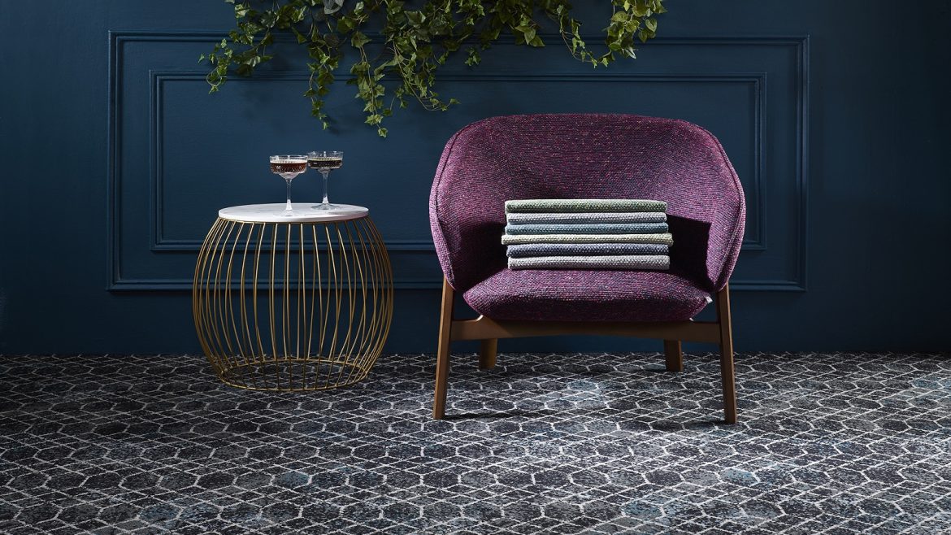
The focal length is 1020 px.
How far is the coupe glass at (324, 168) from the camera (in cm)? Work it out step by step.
Endpoints: (325, 151), (325, 210)
Physical size ≈ 17.4 cm
Apparent size = 210 - 151 = 59 px
Distance = focal length × physical size / apparent size = 1020 × 17.4 / 59 = 300.8 cm
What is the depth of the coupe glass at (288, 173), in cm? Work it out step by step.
Endpoints: (288, 154), (288, 215)
Physical size ≈ 17.8 cm
Apparent size = 215 - 154 = 61 px
Distance = focal length × physical size / apparent size = 1020 × 17.8 / 61 = 297.6 cm
